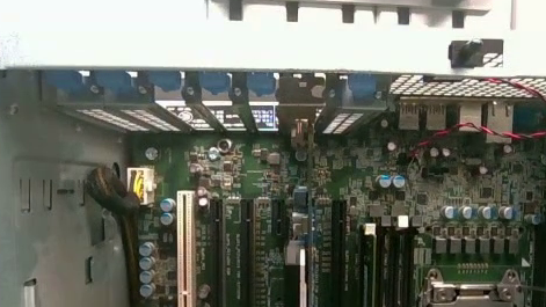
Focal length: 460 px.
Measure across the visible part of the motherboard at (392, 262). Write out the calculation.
Real size ~ 27.3 cm
Opposite edges: (139, 252), (534, 268)
Apparent size = sqrt((534 - 139)**2 + (268 - 252)**2) = 395 px
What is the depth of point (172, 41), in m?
0.15
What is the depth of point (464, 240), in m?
0.31
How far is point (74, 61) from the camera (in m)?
0.15
